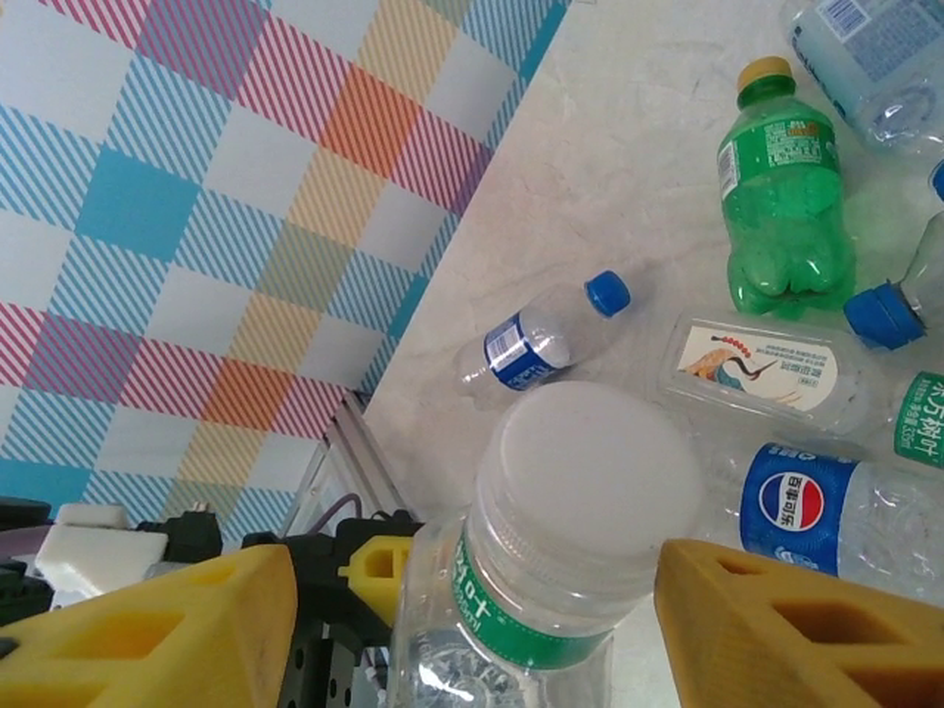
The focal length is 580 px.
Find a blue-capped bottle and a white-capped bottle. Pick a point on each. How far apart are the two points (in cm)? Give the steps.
Blue-capped bottle: pixel (568, 323), depth ~ 43.4 cm
White-capped bottle: pixel (522, 581), depth ~ 9.6 cm
Gap across the image ~ 9.2 cm
Depth gap = 43.4 - 9.6 = 33.8 cm
Total distance = sqrt(gap across the image**2 + depth gap**2) = sqrt(9.2**2 + 33.8**2) = 35.0 cm
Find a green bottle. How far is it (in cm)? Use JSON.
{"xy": [791, 264], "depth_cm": 29.2}
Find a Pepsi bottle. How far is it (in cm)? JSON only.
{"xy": [860, 522], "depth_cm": 24.3}
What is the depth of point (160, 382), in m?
0.639
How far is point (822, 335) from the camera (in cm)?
26.9
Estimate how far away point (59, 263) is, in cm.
54.2
